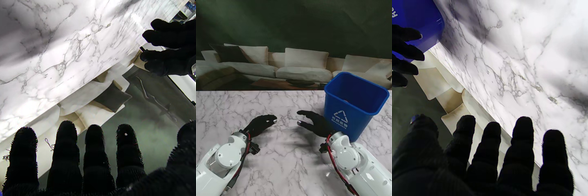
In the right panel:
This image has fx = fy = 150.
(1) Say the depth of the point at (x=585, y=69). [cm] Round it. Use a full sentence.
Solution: The point at (x=585, y=69) has a depth from the camera of 15cm.
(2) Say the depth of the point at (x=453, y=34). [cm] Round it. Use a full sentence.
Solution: The point at (x=453, y=34) has a depth from the camera of 34cm.
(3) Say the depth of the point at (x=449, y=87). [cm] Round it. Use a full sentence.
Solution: The point at (x=449, y=87) has a depth from the camera of 85cm.
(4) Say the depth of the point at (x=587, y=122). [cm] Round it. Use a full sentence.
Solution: The point at (x=587, y=122) has a depth from the camera of 18cm.
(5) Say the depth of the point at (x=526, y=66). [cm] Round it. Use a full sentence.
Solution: The point at (x=526, y=66) has a depth from the camera of 21cm.
